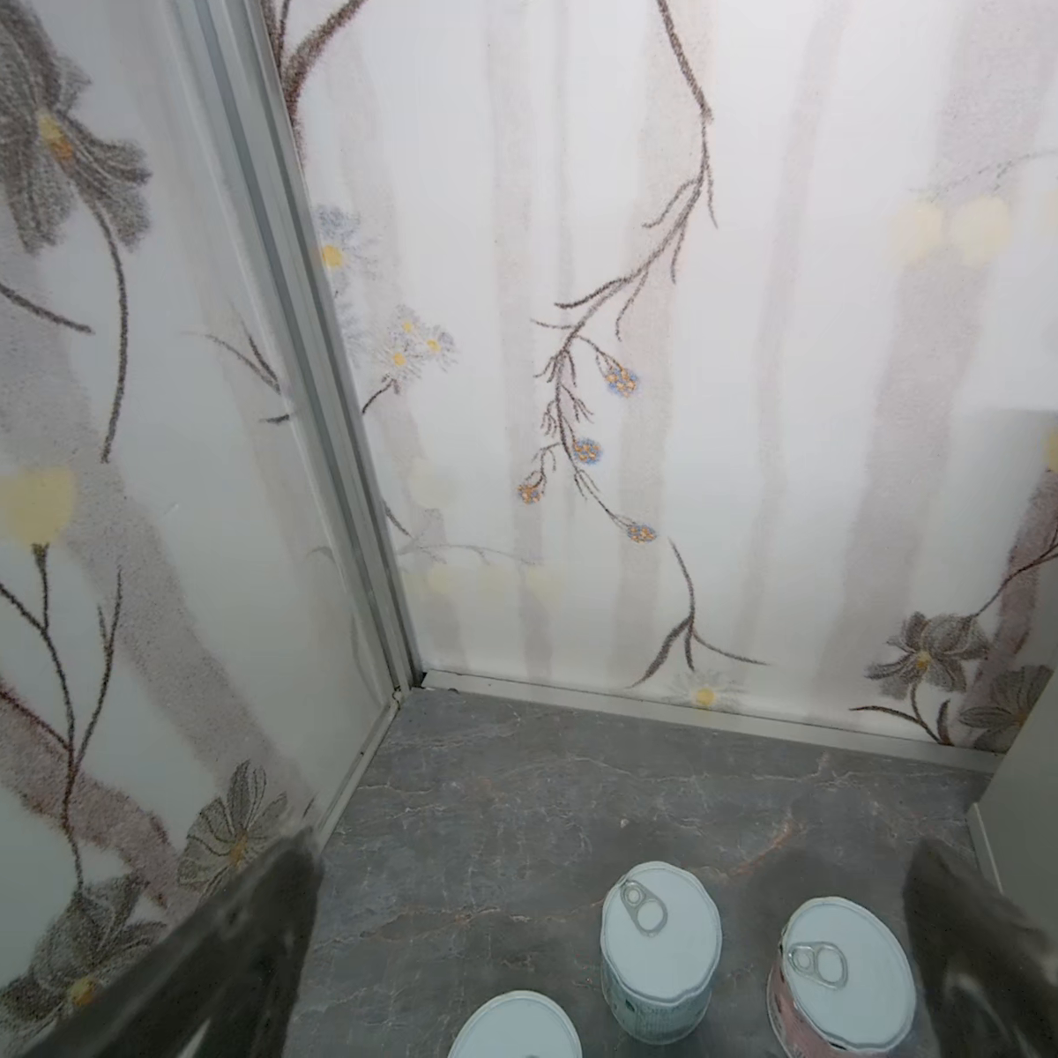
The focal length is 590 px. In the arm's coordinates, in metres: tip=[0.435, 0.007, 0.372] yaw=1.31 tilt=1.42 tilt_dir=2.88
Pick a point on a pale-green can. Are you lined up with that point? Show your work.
Pale-green can: pixel (658, 942)
Spot straight below the gripper: below the picture
Offset right in the picture: about 0.038 m
Offset up in the picture: about 0.109 m
Picture right, in the arm's axes = (cos(yaw), sin(yaw)) = (cos(1.31), sin(1.31)) = (0.258, 0.966)
Picture up, in the arm's axes = (-sin(yaw), cos(yaw)) = (-0.966, 0.258)
Move = offset right * picture right + offset up * picture up = 0.038 * (0.258, 0.966) + 0.109 * (-0.966, 0.258) = (-0.095, 0.065) m
Target = tip + move = (0.435, 0.007) + (-0.095, 0.065) = (0.340, 0.072) m
Distance to move = sqrt((-0.095)^2 + 0.065^2) = 0.115 m
Lined up (within 0.02 m)? 0.115 >= 0.02, so no
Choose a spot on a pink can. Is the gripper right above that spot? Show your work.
Pink can: pixel (843, 979)
Spot straight below the gripper: below the picture
Offset right in the picture: about 0.144 m
Offset up in the picture: about 0.089 m
Picture right, in the arm's axes = (cos(yaw), sin(yaw)) = (cos(1.31), sin(1.31)) = (0.258, 0.966)
Picture up, in the arm's axes = (-sin(yaw), cos(yaw)) = (-0.966, 0.258)
Move = offset right * picture right + offset up * picture up = 0.144 * (0.258, 0.966) + 0.089 * (-0.966, 0.258) = (-0.049, 0.162) m
Target = tip + move = (0.435, 0.007) + (-0.049, 0.162) = (0.386, 0.169) m
Distance to move = sqrt((-0.049)^2 + 0.162^2) = 0.169 m
Lined up (within 0.02 m)? 0.169 >= 0.02, so no
